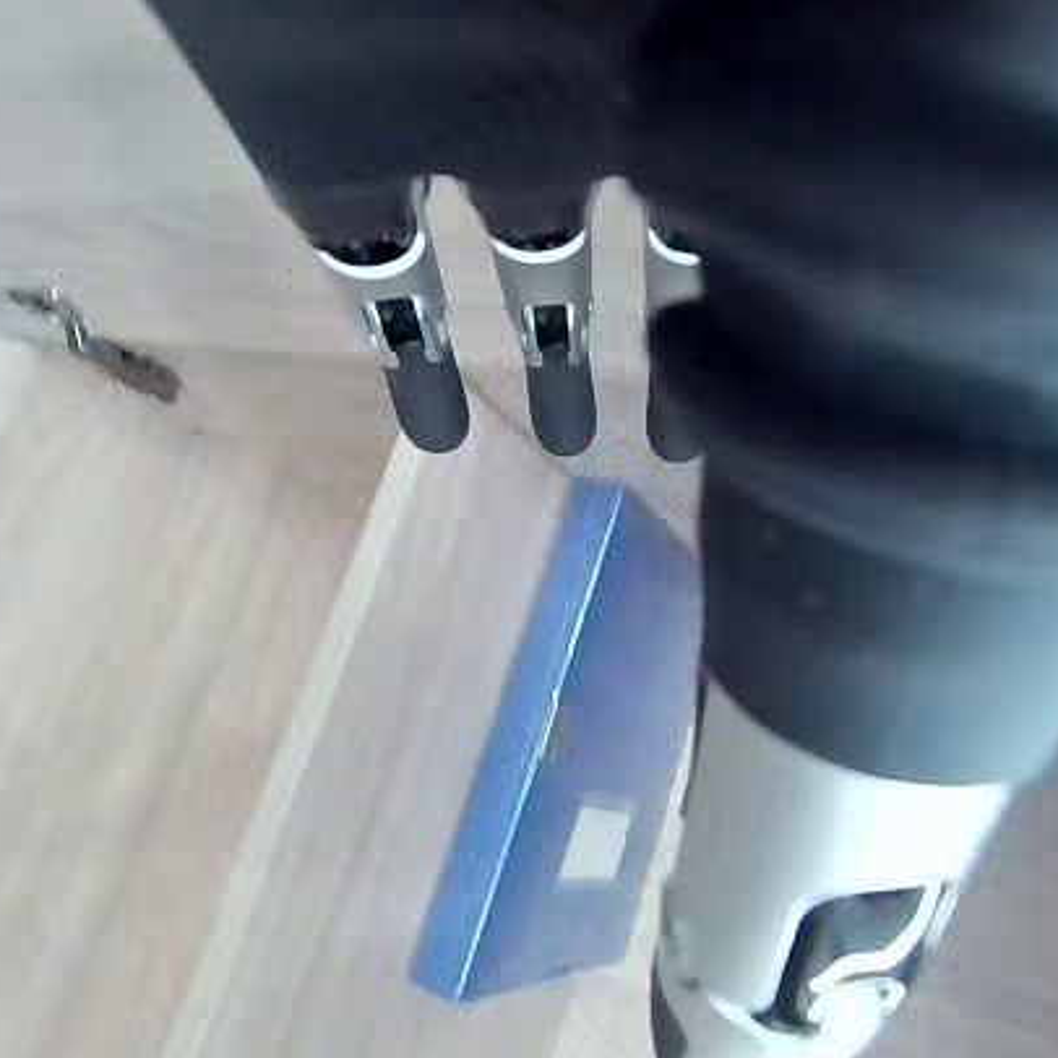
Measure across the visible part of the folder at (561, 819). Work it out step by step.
Actual size ≈ 28.9 cm
Endpoints: (506, 988), (662, 518)
Size in pixels = √((662 - 506)² + (988 - 518)²) = 495 px
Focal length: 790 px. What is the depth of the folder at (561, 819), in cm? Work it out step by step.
Depth = focal length × actual size / size in pixels = 790 × 28.9 / 495 = 46.1 cm
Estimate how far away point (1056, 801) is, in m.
0.51
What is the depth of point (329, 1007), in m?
0.38
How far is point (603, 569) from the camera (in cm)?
45.0
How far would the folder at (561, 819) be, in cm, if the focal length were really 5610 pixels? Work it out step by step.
Depth = focal length × actual size / size in pixels = 5610 × 28.9 / 495 = 327.5 cm
